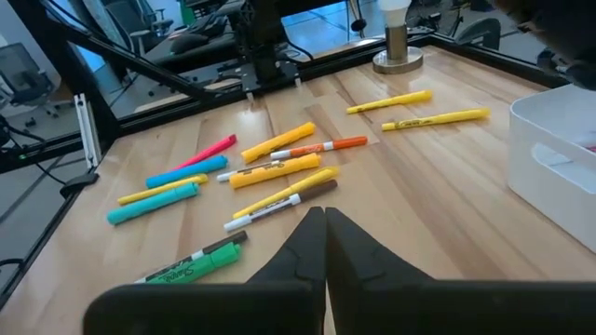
In the depth comparison of the surface at 32,278 and the surface at 584,54, the closer one is the surface at 584,54.
The surface at 244,87 is at a depth of 652 mm.
The depth of the surface at 110,20 is 3500 mm.
The camera sees the surface at 318,150 at a depth of 422 mm.
Of the surface at 98,271 and the surface at 18,66, the camera is farther from the surface at 18,66.
